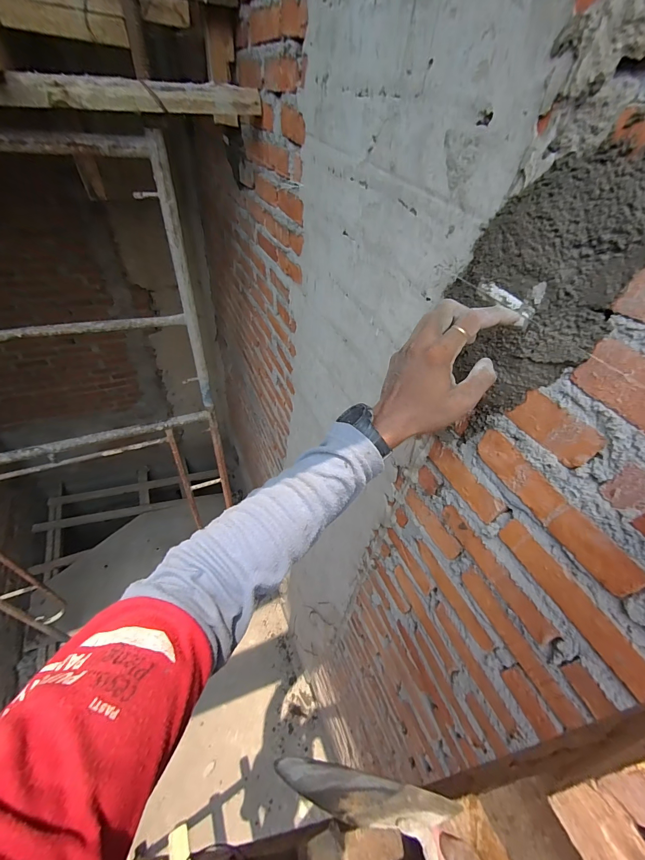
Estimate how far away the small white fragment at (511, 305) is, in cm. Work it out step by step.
Edge pixels: (480, 283), (529, 321)
Real size ≈ 6.2 cm
Apparent size = sqrt((529 - 480)^2 + (321 - 283)^2) = 62 px
Focal length ≈ 340 px
Distance = focal length * real size / apparent size = 340 * 6.2 / 62 = 34.0 cm
